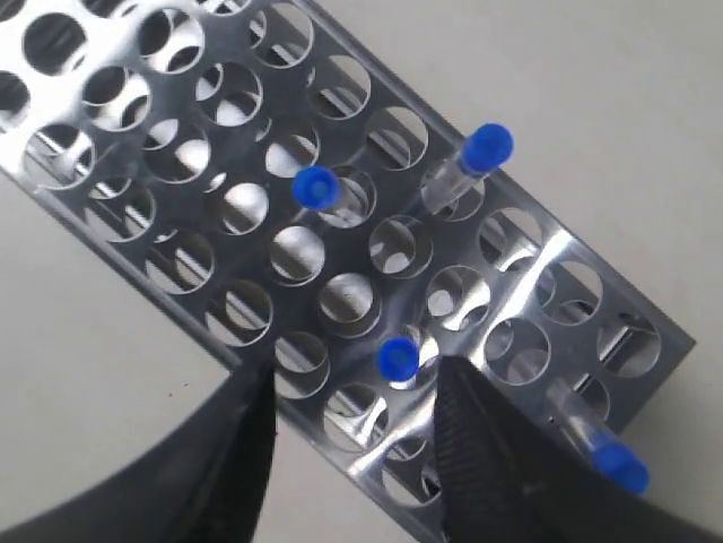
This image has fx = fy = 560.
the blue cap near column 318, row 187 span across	1.3 cm
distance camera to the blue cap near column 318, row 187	15.3 cm
